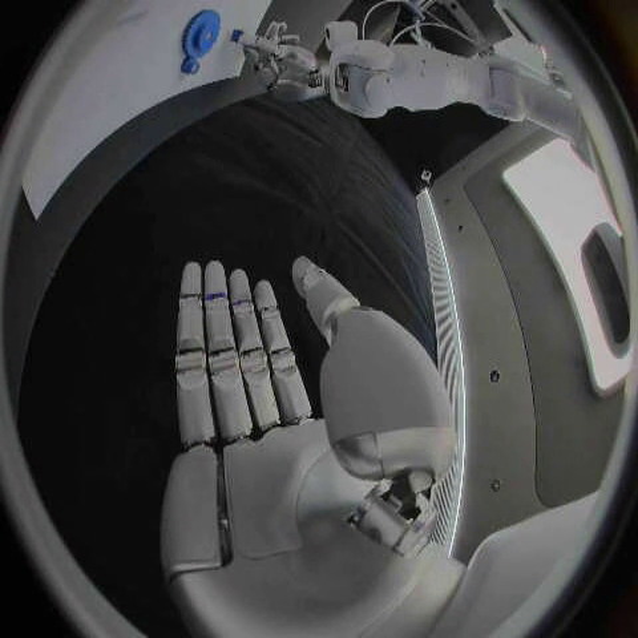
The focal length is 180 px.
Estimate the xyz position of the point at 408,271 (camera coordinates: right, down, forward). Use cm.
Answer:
(76.7, -30.0, 131.7)

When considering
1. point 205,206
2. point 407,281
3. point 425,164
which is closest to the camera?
point 205,206

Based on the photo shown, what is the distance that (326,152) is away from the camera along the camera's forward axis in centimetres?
108.2

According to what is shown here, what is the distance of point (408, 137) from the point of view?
5.399 ft

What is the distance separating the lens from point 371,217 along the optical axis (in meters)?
1.184

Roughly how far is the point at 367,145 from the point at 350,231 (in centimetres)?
128.1

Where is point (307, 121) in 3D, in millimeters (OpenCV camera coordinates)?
(-47, -1209, 1064)

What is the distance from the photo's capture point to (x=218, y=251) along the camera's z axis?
575mm

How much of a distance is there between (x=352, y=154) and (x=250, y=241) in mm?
1251

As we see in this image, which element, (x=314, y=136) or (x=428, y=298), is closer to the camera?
(x=314, y=136)

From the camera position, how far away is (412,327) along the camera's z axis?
114.7cm

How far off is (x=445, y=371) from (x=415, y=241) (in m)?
1.052

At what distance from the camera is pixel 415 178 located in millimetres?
1998

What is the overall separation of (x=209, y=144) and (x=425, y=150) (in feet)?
8.026

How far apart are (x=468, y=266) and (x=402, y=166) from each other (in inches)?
58.80

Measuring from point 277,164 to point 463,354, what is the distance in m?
1.672

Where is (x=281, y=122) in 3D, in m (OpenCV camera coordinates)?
(-0.215, -1.030, 0.905)

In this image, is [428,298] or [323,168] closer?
[323,168]

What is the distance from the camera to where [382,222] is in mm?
1257

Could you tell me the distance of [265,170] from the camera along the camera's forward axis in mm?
762

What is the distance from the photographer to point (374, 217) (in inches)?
47.46

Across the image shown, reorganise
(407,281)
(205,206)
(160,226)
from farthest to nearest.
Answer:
1. (407,281)
2. (205,206)
3. (160,226)
